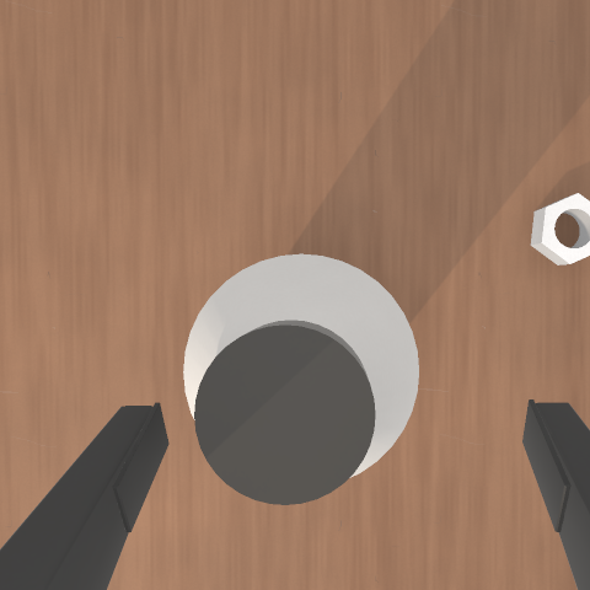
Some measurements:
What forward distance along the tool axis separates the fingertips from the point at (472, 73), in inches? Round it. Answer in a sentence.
Along where the gripper points, the separation between its tips and the point at (472, 73) is 7 inches.
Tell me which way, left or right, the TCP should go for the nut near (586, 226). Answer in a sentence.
Relative to the end effector, the nut near (586, 226) falls on the right.
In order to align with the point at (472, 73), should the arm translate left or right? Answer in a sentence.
From the hand's current position, the point at (472, 73) is to the right.
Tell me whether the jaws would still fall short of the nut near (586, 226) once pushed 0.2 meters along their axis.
no
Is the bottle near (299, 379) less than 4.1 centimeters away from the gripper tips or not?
yes
